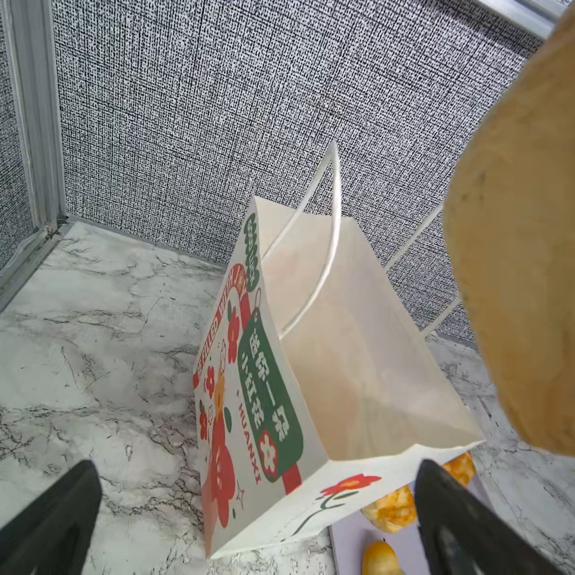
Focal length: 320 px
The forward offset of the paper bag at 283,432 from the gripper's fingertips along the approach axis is 6.6 centimetres.
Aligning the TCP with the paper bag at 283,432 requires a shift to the right.
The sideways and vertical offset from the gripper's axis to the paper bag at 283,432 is 1.9 centimetres to the right and 5.9 centimetres down.
